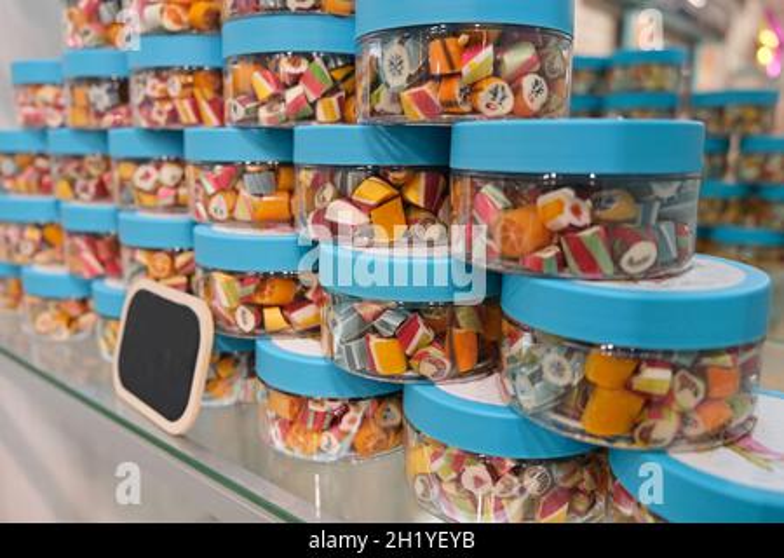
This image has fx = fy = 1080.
### Estimate the camera's range to the blue plastic lid seen at (648, 309). [millimeters] Answer in a sentence.
I'd estimate 334 mm.

### depth from camera for the spot at (682, 239)
[millimeters] Tell me briefly.
About 363 mm.

### i need the depth for the spot at (392, 88)
[millimeters] Tell me briefly.
Roughly 391 mm from the viewpoint.

